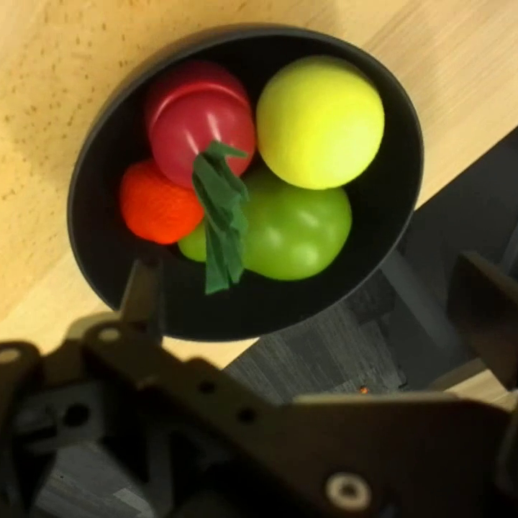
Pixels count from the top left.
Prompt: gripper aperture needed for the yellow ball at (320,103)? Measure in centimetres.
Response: That'd be about 5.5 centimetres.

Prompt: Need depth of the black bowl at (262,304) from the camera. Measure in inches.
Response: It's 12.8 inches away.

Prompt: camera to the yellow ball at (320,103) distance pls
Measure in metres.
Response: The yellow ball at (320,103) sits about 0.217 metres away.

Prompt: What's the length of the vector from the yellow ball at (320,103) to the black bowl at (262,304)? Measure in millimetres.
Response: About 142 millimetres, straight-line.

